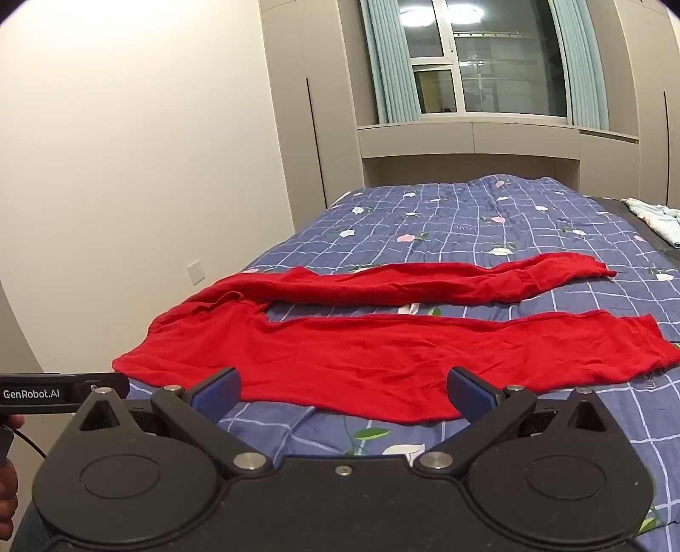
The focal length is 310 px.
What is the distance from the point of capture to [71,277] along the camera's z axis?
790mm

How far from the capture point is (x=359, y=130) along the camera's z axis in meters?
1.731

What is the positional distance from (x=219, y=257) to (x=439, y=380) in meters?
1.436

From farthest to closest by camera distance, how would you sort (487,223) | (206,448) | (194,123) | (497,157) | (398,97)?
(398,97)
(497,157)
(194,123)
(487,223)
(206,448)

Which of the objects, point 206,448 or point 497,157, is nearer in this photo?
point 206,448

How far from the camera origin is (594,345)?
27.2 cm

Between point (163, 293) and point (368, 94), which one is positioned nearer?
point (163, 293)

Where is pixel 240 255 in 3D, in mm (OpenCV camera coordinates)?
(-564, -198, 1660)

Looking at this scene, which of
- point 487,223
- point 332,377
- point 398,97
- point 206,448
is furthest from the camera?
point 398,97

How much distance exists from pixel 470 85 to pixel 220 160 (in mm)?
1920

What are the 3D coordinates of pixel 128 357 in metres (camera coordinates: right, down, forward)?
(-0.320, 0.097, 0.387)

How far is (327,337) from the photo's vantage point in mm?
391

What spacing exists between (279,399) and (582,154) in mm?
1980

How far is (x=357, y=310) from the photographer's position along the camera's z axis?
444 millimetres

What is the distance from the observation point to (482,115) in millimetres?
1965

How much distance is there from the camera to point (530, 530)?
3.2 cm

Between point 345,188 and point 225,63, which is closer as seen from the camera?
point 225,63

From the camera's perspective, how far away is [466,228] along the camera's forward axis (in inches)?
28.75

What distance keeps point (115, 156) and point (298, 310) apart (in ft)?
3.501

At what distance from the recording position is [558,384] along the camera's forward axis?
0.237 metres

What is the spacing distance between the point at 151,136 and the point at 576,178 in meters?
2.206

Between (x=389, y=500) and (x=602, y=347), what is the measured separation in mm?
364

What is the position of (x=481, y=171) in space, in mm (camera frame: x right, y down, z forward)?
(836, -738, 1718)
